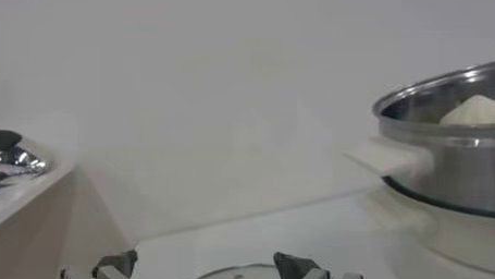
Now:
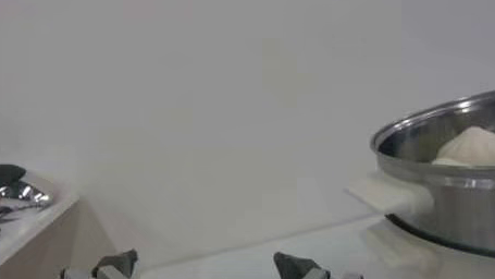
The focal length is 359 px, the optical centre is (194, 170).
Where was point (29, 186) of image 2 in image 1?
[26, 152]
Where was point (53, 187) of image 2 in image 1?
[50, 155]
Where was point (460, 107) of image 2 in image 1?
[465, 76]
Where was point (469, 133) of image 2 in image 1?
[473, 101]
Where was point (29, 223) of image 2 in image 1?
[25, 189]
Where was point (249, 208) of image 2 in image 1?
[246, 180]
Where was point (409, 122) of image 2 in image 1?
[413, 91]
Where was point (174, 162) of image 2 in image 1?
[172, 132]
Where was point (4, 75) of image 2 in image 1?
out of view
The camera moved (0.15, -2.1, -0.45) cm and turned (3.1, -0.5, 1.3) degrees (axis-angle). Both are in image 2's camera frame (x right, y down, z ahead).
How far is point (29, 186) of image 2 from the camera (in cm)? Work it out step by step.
Match in image 1: (26, 152)
Lens distortion: small
With the camera's turn undone = (26, 152) rotated by (-3.1, 0.5, -1.3) degrees = (30, 175)
Shift in y = 175 − 186 = -11 px
Pixels from centre = 175 − 170 = 5 px
Depth = (focal length × move down − pixels from centre × move ahead) / shift = (359 × (-2.1) − 5 × (-0.45)) / (-11) = (-753.9 − (-2.25)) / (-11) = -751.65 / (-11) = 68.3 cm
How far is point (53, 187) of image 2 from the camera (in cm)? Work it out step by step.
Match in image 1: (50, 155)
Lens distortion: small
With the camera's turn undone = (50, 155) rotated by (-3.1, 0.5, -1.3) degrees = (54, 178)
Shift in y = 178 − 187 = -9 px, too small to triangulate
Estimated depth ≈ 74.3 cm
